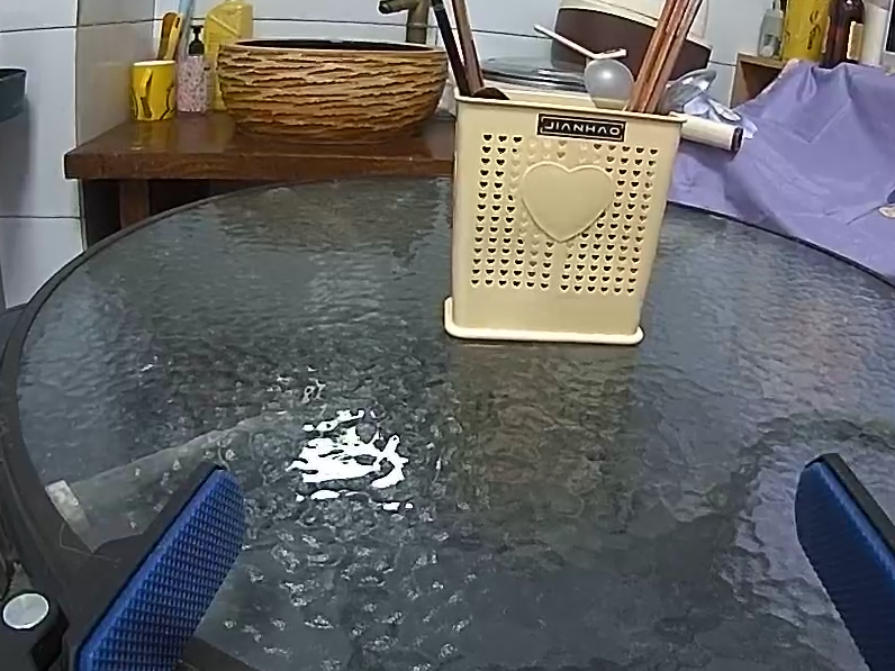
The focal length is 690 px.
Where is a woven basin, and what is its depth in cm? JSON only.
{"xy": [319, 90], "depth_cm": 93.3}
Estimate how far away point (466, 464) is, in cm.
32.7
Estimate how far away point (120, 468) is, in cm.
27.7
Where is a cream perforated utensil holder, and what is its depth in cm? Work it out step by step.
Pixel: (557, 187)
Opposite edges: (452, 215), (660, 228)
Apparent size = √((660 - 452)² + (228 - 215)²) = 208 px
True size ≈ 13.3 cm
Distance from the camera = focal length · true size / apparent size = 690 · 13.3 / 208 = 44.1 cm
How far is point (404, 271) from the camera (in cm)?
56.2
